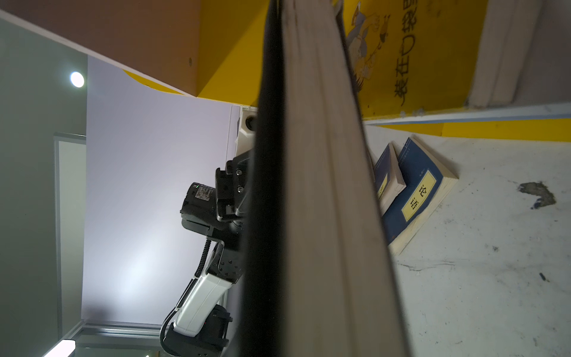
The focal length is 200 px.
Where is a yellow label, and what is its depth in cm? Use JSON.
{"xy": [423, 190], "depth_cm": 34.6}
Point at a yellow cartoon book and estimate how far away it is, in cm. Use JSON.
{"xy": [435, 56], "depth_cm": 12.1}
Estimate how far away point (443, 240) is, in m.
0.31
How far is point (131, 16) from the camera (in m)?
0.14
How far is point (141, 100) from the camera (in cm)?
69.8
